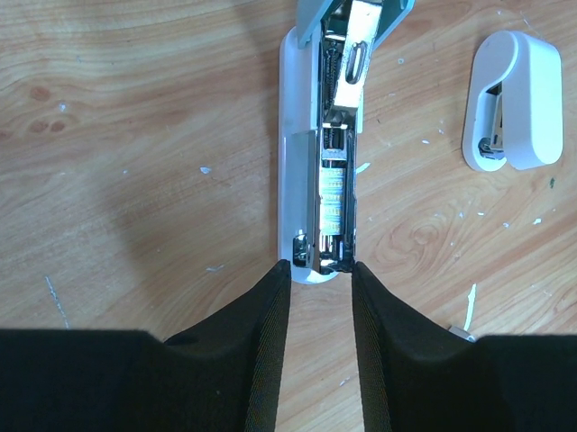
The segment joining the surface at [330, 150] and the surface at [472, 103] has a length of 4 inches.
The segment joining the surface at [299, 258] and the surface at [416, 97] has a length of 4 inches.
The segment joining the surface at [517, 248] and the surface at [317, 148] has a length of 6 inches.
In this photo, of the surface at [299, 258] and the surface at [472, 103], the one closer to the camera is the surface at [299, 258].
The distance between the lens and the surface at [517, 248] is 9 inches.
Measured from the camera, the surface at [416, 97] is 7 inches away.
